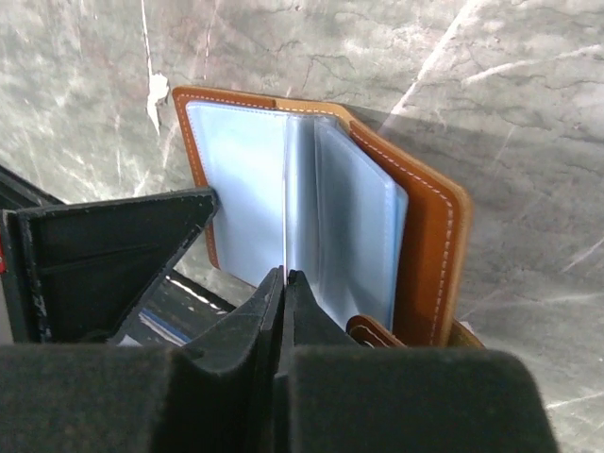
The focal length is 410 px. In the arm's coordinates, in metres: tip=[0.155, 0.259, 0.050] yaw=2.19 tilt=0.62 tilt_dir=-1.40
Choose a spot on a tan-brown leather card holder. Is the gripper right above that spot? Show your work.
Tan-brown leather card holder: at (441, 208)
Going straight down, the gripper lands at: (312, 250)
Gap right in the image ≈ 0.043 m
Gap up in the image ≈ 0.033 m
Image right, in the arm's axes = (cos(yaw), sin(yaw)) = (cos(2.19), sin(2.19)) = (-0.580, 0.814)
Image up, in the arm's axes = (-sin(yaw), cos(yaw)) = (-0.814, -0.580)
Move = gap right · image right + gap up · image up = 0.043 · (-0.580, 0.814) + 0.033 · (-0.814, -0.580) = (-0.052, 0.016) m
Target = tip + move = (0.155, 0.259) + (-0.052, 0.016) = (0.103, 0.275) m
Length of the move = √((-0.052)² + 0.016²) = 0.054 m
Lined up (within 0.02 m)? 0.054 ≥ 0.02, so no
